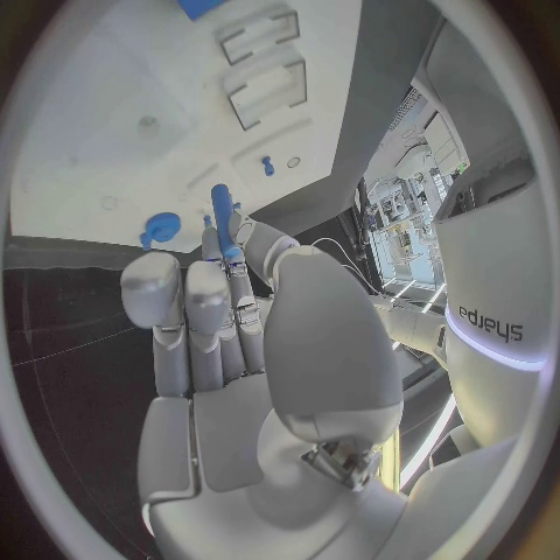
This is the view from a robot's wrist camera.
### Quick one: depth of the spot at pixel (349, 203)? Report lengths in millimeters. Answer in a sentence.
The spot at pixel (349, 203) appears at a camera distance of 571 mm.

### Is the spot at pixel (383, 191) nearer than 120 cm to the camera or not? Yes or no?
no

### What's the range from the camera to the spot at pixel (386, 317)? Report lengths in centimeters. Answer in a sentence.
The spot at pixel (386, 317) appears at a camera distance of 39.2 cm.

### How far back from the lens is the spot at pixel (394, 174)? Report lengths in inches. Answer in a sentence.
From the viewpoint of this photo, the spot at pixel (394, 174) is 81.9 in away.

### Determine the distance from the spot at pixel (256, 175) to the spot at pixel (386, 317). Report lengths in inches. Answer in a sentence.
The spot at pixel (256, 175) and the spot at pixel (386, 317) sit about 17.7 in from each other.

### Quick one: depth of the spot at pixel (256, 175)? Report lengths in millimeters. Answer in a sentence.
The spot at pixel (256, 175) has a depth from the camera of 221 mm.

